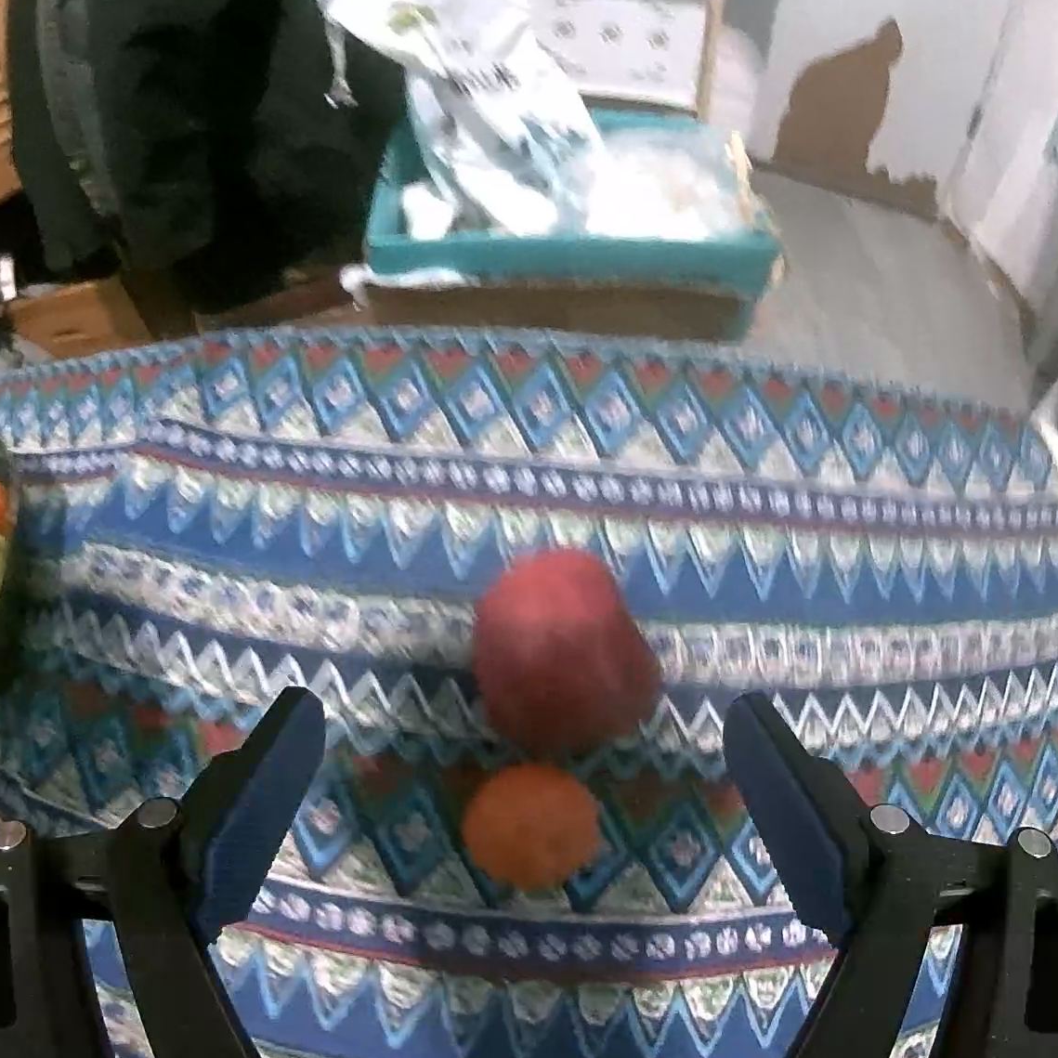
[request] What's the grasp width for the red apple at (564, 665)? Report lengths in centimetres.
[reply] 5.6 cm
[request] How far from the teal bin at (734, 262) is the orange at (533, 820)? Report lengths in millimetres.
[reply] 448 mm
